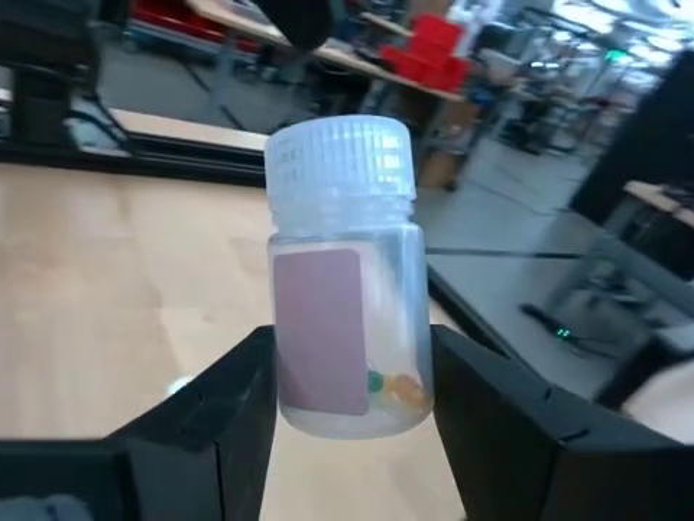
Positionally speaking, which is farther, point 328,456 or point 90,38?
point 90,38

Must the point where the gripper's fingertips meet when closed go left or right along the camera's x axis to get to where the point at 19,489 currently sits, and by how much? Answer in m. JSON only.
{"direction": "left", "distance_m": 0.026}

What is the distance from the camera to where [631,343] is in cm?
270.6

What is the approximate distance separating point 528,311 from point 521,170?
3310mm

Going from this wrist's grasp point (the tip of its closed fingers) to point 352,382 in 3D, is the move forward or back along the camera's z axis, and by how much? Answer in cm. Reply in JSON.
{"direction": "back", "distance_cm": 2.0}

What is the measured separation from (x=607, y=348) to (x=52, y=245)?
2.808 metres

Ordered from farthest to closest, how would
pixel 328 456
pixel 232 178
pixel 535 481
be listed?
pixel 232 178 → pixel 328 456 → pixel 535 481

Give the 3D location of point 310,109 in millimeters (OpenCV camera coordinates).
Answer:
(-305, -1213, 3760)

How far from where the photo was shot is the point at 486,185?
4.557 meters

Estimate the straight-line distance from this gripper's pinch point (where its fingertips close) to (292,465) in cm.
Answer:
20.5

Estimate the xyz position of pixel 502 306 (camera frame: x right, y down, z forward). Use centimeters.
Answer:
(82.3, 24.5, 258.9)

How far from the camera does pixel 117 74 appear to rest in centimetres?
321.5

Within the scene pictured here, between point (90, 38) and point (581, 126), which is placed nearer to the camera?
point (90, 38)

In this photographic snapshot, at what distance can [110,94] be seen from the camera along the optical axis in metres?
2.871

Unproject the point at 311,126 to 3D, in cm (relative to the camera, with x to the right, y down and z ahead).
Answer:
(-0.7, -2.6, 9.2)

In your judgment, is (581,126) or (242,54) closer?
(242,54)

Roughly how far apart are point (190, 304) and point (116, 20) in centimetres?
426.4

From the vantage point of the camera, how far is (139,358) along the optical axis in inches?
11.68

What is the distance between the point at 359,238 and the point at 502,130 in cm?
674.2

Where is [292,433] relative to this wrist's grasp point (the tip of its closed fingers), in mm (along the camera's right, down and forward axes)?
(-36, 94, 193)

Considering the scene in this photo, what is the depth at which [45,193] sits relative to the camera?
0.396m

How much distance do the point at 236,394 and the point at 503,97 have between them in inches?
158.96

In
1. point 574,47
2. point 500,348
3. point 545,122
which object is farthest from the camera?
point 545,122

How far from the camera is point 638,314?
8.139 feet

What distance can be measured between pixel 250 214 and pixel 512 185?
15.595ft

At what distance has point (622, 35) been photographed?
5.470 m

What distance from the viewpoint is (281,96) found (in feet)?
14.664
